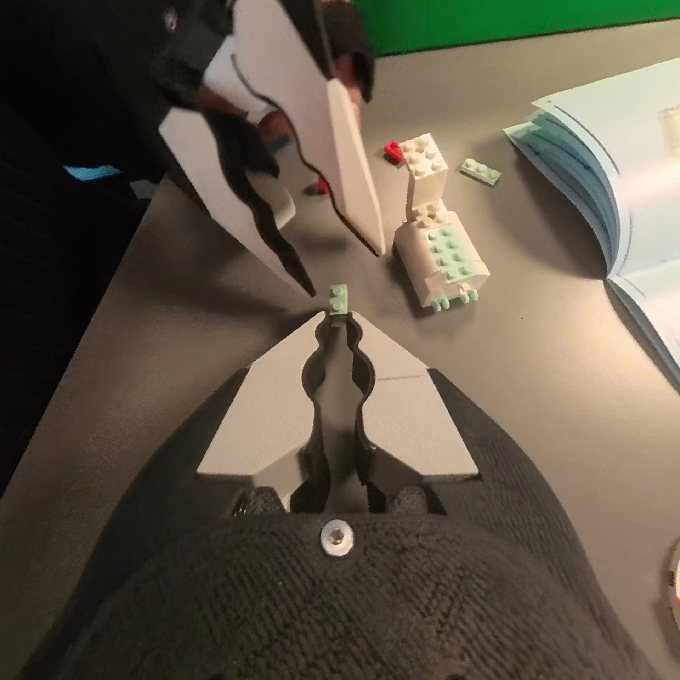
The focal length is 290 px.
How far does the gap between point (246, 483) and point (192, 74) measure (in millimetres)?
164

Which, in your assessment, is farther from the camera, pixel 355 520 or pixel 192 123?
pixel 192 123

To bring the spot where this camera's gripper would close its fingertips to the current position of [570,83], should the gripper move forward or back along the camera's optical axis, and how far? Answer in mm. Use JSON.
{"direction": "forward", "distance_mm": 52}

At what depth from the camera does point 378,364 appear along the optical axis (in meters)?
0.098

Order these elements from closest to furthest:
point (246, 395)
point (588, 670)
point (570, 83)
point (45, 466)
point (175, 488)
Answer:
1. point (588, 670)
2. point (175, 488)
3. point (246, 395)
4. point (45, 466)
5. point (570, 83)

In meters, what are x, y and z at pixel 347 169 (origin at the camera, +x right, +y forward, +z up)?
(0.003, 0.113, 0.067)

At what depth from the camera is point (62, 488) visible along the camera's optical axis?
143 mm

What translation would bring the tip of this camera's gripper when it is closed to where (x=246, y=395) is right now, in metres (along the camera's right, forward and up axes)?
(-0.028, -0.068, -0.030)

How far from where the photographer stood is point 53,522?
0.452 ft

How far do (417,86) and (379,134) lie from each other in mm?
57

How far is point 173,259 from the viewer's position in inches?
7.24

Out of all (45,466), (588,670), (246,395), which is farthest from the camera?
(45,466)

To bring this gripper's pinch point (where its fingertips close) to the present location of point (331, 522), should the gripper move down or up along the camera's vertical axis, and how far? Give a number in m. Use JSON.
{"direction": "down", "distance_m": 0.047}

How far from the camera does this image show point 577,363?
0.469 ft

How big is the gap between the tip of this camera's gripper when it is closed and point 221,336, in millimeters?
69

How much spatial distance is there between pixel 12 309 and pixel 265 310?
0.140 m

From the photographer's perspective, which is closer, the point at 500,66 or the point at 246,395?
the point at 246,395

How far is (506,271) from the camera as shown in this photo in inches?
6.39

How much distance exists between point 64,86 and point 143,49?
0.585ft

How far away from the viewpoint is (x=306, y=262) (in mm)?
175

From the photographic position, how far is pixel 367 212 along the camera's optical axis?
0.395ft

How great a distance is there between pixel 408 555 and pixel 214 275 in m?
0.175

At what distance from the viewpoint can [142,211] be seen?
26.5cm

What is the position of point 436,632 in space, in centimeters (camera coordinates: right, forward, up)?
(1.4, 4.0, -4.1)

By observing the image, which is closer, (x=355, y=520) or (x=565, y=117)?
(x=355, y=520)

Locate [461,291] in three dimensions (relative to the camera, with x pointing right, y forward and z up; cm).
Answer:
(6.0, 14.0, 2.4)

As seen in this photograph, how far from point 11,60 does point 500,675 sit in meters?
0.382
